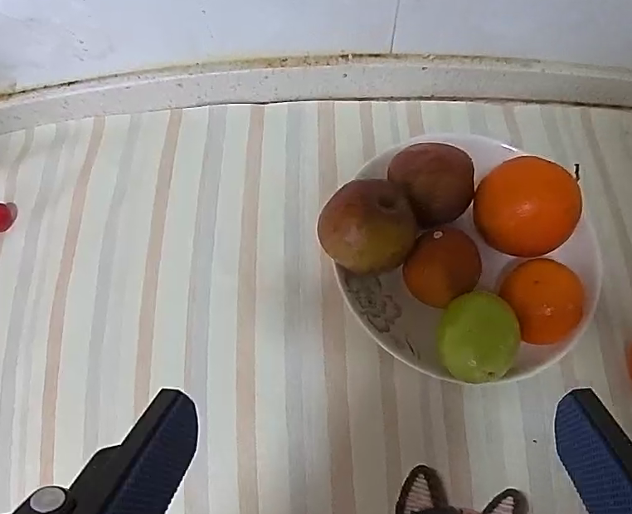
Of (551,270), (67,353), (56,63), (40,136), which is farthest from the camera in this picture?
(40,136)

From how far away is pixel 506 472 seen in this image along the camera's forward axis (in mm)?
321

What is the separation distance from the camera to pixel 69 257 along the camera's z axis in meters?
0.40

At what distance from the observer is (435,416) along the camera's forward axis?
0.34 m

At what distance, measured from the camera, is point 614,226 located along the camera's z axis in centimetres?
40.3

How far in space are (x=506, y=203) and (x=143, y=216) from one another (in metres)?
0.29

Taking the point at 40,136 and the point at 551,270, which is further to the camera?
the point at 40,136

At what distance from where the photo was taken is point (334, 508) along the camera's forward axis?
31.7 cm

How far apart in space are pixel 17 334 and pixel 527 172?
0.43 m

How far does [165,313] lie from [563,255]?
12.57 inches

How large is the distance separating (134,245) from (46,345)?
4.45 inches

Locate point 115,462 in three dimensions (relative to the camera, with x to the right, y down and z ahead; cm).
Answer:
(-4.0, 4.0, 8.8)

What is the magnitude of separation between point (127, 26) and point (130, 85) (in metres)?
0.06

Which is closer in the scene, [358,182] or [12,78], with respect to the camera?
[358,182]

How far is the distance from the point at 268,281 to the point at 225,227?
0.06 meters

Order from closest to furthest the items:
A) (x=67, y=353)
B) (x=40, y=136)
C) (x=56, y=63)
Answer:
(x=67, y=353)
(x=56, y=63)
(x=40, y=136)

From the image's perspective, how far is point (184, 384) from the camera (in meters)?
0.36

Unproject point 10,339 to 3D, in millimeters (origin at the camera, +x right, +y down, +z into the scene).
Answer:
(-263, 69, 374)

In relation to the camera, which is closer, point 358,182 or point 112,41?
point 358,182

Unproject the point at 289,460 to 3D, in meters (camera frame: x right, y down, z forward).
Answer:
(-0.021, 0.141, 0.333)

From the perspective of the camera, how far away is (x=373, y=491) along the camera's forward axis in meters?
0.32

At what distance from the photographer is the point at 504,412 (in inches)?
13.37

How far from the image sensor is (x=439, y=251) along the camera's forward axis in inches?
12.98
